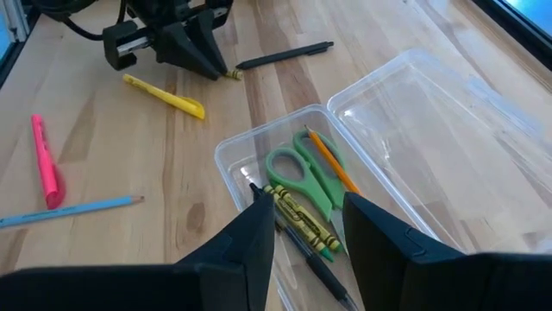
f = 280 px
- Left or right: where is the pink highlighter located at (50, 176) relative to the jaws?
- left
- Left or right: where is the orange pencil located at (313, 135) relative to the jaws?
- right
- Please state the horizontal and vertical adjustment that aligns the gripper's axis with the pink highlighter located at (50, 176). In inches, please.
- left: 9.6 in, down: 2.4 in
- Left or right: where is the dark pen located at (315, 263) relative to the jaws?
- right
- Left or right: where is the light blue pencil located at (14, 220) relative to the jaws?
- left
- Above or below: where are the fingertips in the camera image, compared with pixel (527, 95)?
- below
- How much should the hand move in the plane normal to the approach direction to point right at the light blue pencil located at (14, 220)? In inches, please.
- left: 10.4 in, down: 3.6 in
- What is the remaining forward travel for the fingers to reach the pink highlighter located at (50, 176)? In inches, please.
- 6.3 in
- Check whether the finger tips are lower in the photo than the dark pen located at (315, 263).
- no
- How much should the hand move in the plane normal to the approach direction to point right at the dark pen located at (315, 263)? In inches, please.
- right: 0.7 in, down: 4.2 in
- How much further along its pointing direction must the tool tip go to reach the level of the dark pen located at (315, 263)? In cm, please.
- 9.1 cm
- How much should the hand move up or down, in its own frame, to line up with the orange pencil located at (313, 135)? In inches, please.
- down: 1.1 in
